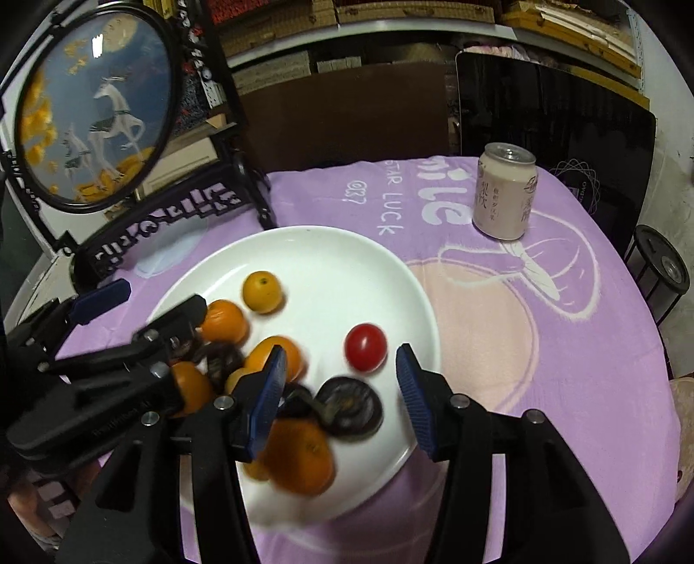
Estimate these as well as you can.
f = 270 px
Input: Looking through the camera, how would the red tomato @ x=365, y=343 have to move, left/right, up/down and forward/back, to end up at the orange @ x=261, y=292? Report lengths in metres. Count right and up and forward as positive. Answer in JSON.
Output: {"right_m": -0.080, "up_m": 0.030, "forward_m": 0.044}
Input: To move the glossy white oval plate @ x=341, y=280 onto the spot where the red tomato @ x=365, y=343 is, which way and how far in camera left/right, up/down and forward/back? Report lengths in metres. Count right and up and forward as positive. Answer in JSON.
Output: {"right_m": 0.016, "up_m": -0.040, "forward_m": -0.066}
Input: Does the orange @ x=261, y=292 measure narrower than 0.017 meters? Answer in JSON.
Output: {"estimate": false}
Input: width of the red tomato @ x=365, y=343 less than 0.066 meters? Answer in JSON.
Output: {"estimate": true}
